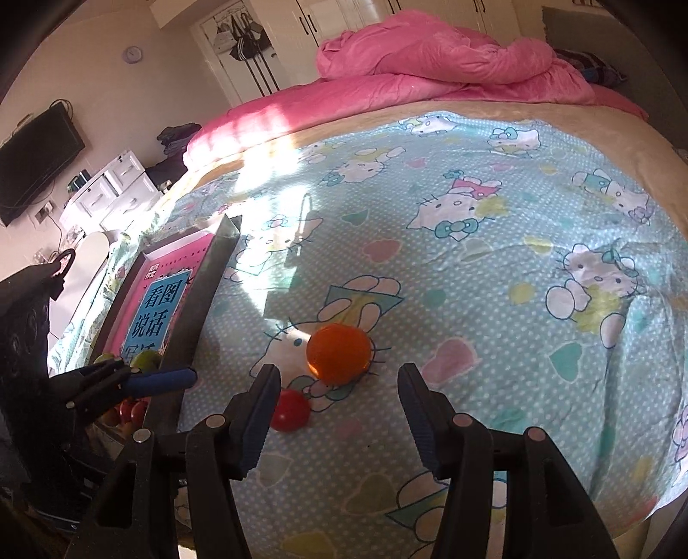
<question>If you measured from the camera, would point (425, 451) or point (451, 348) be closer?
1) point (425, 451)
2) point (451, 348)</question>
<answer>1</answer>
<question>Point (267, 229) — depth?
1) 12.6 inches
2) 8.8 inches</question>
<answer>1</answer>
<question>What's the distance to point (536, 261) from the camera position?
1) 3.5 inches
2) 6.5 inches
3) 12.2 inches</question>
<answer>2</answer>
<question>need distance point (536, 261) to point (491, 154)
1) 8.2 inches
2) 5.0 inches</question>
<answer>1</answer>
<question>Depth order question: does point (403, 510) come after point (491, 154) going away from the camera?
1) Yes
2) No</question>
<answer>2</answer>
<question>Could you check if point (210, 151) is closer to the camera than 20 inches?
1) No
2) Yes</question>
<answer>1</answer>
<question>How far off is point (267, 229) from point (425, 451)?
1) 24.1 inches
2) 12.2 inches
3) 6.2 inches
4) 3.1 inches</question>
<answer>2</answer>
